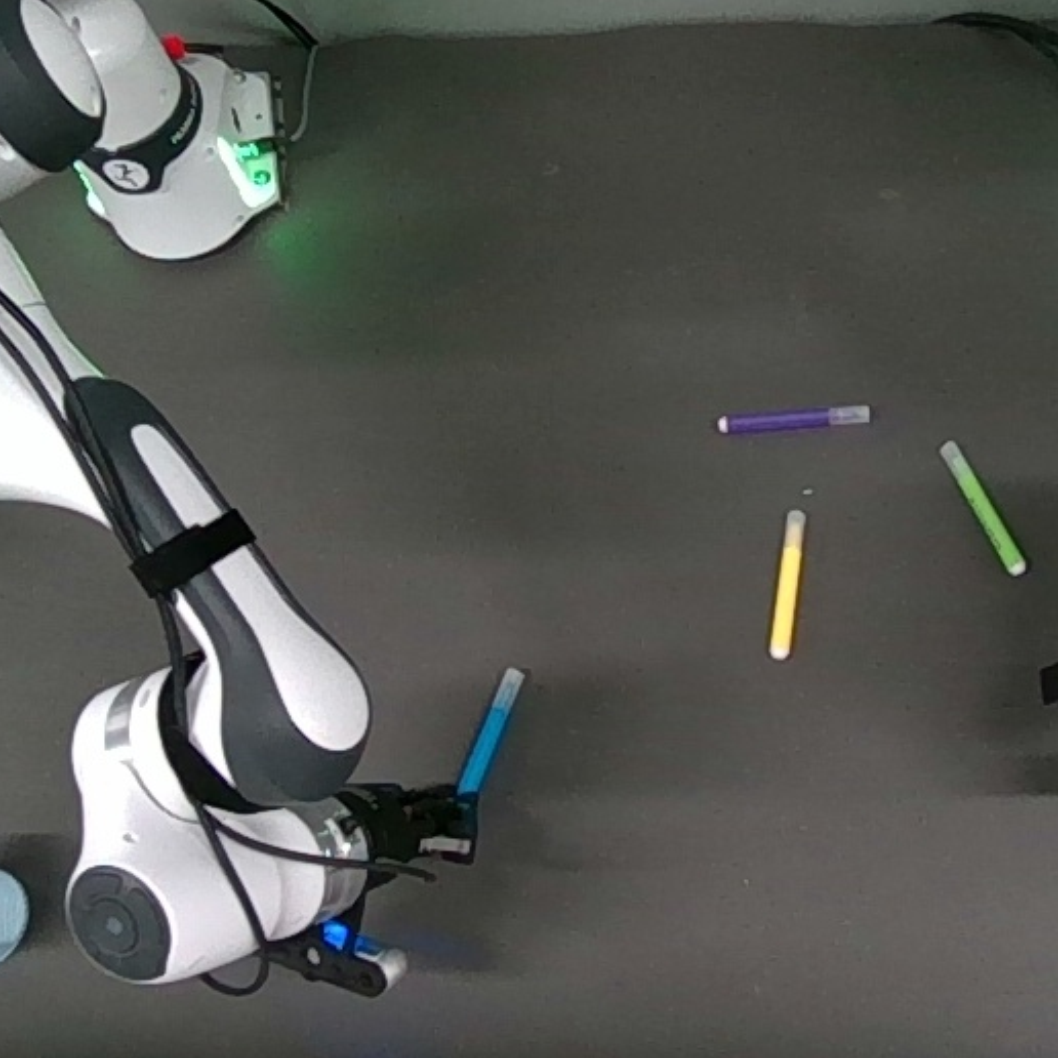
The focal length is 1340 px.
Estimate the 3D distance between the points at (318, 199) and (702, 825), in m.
0.711
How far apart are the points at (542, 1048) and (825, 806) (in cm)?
28.5
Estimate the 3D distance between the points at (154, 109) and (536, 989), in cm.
79.8
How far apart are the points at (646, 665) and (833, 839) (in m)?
0.210
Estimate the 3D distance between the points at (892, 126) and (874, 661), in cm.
53.7
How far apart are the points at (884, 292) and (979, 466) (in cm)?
19.4
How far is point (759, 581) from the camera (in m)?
1.127
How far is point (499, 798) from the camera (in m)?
1.069
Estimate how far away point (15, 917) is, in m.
1.043
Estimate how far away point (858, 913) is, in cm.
103.0
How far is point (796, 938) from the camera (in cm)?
102.6
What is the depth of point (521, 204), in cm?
126.5
